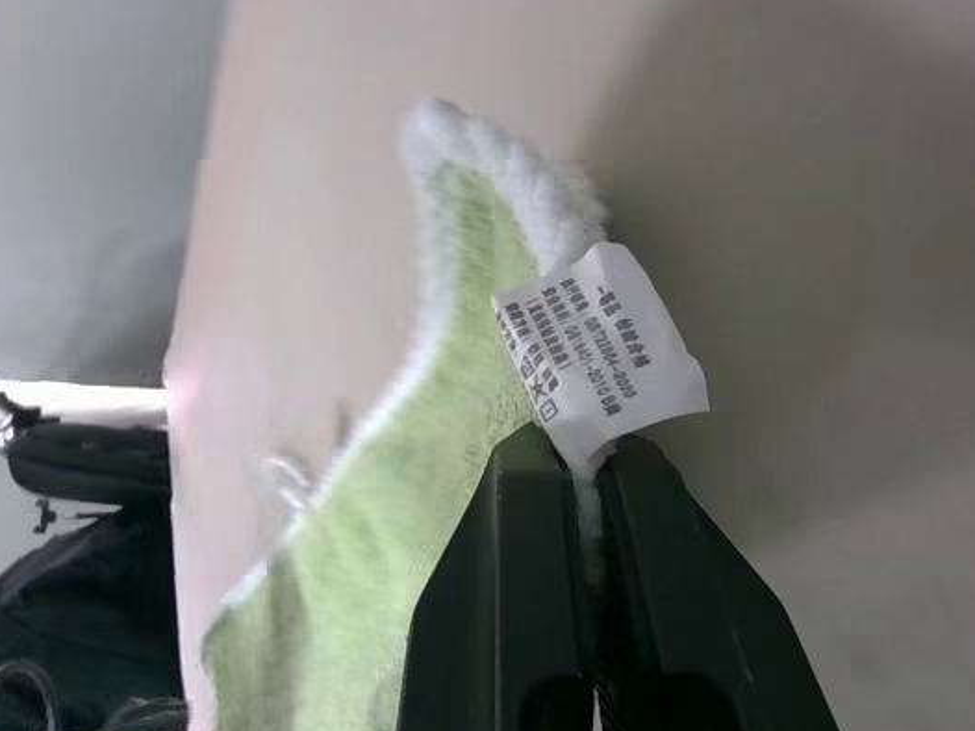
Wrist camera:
[request] How wide is the printed label, so I know how far to open the claw? Reply in plain English.
[reply] The width of the printed label is 18 mm.
